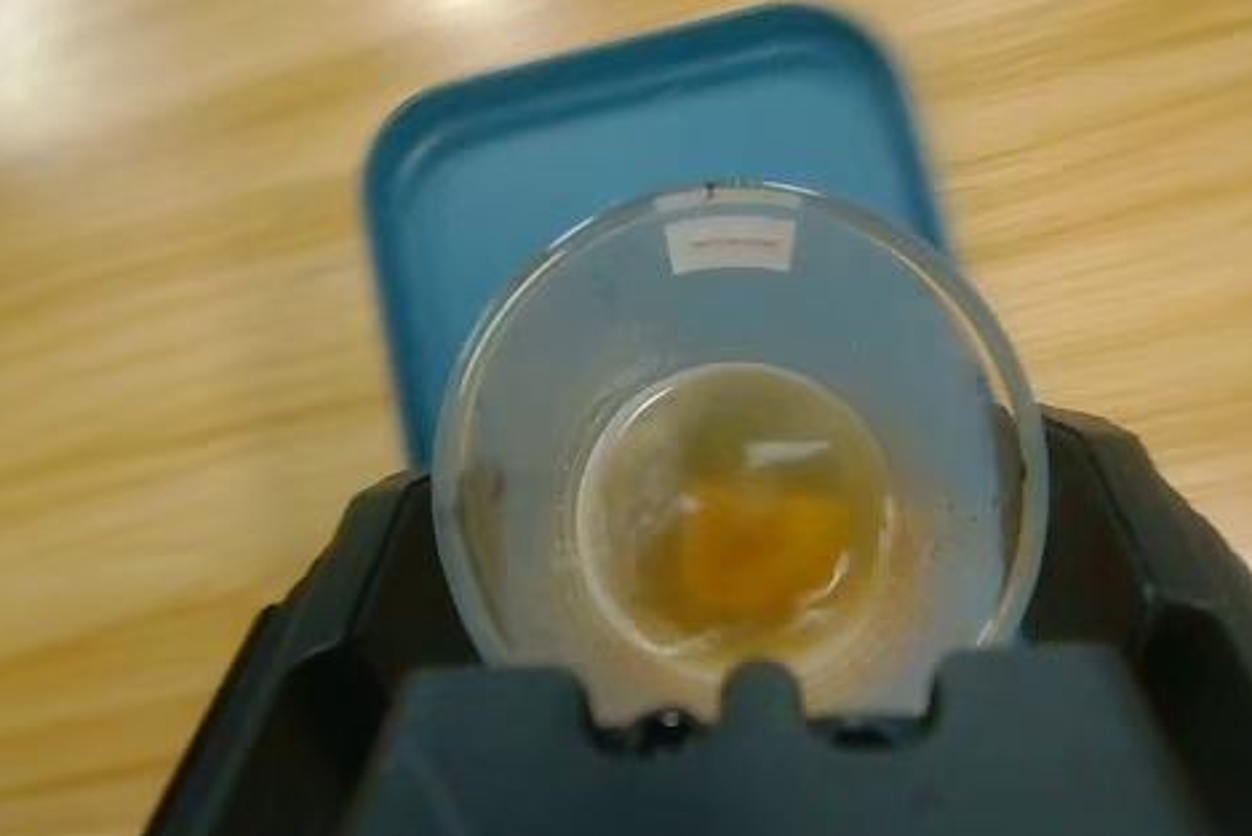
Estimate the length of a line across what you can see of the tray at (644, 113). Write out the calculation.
Physical size ≈ 17.2 cm
Edges: (379, 297), (899, 79)
Size in the image = √((899 − 379)² + (297 − 79)²) = 564 px
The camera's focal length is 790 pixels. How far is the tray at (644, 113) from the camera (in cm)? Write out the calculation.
Depth = focal length × physical size / size in the image = 790 × 17.2 / 564 = 24.1 cm
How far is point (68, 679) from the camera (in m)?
0.25
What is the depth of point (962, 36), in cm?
24.5
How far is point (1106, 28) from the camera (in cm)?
24.1
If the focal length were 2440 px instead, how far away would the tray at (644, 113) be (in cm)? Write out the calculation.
Depth = focal length × physical size / size in the image = 2440 × 17.2 / 564 = 74.4 cm
